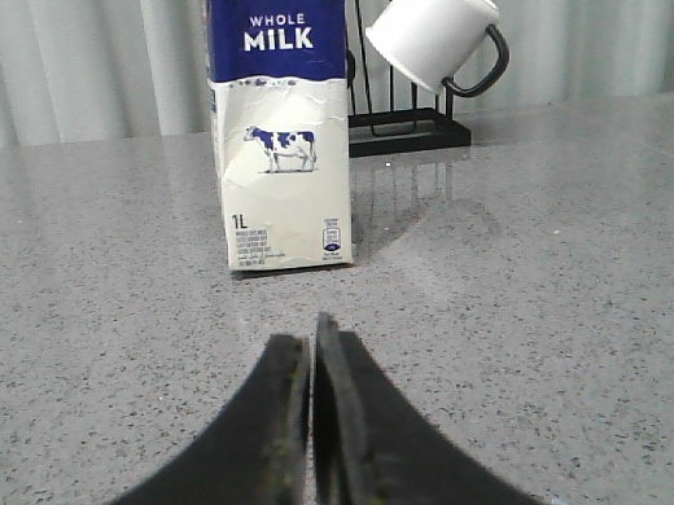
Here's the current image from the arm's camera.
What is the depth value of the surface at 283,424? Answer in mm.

I'd say 84 millimetres.

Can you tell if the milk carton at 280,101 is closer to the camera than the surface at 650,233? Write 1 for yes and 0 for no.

1

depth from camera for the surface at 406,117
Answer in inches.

Looks like 27.9 inches.

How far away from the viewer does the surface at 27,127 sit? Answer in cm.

The camera is 73.7 centimetres from the surface at 27,127.

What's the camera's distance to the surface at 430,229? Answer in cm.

I'd estimate 42.4 centimetres.

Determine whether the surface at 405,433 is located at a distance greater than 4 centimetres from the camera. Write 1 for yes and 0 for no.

1

